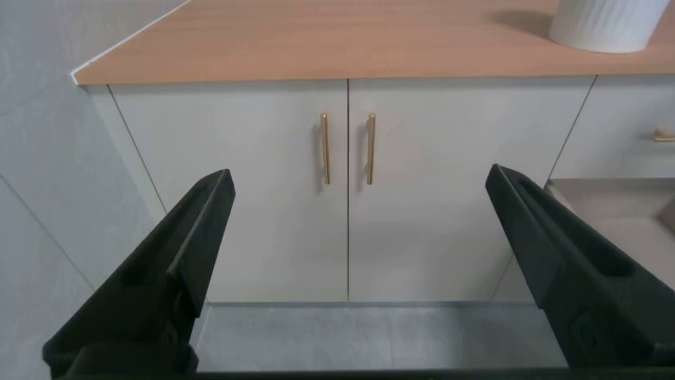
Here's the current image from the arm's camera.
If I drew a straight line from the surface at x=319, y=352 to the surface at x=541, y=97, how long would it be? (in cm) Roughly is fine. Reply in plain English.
Looks like 85 centimetres.
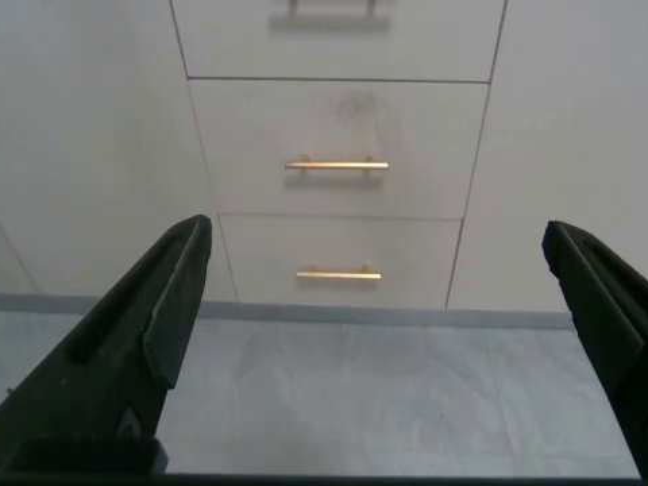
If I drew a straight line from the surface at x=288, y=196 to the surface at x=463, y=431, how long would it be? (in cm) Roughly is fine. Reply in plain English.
Looks like 51 centimetres.
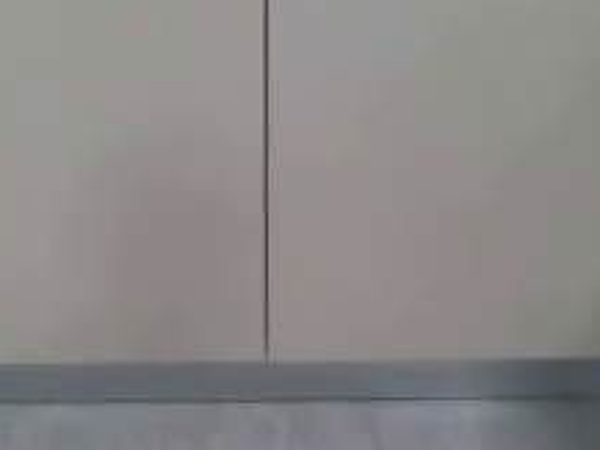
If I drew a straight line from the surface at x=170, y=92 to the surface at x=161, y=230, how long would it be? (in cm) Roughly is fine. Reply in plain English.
Looks like 14 centimetres.
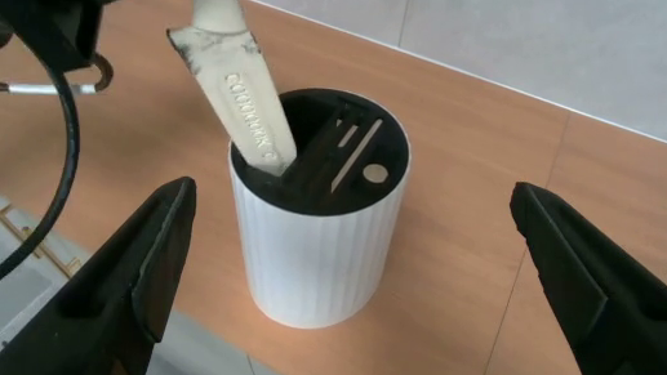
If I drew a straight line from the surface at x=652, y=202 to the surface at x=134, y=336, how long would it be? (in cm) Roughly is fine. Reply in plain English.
Looks like 73 centimetres.
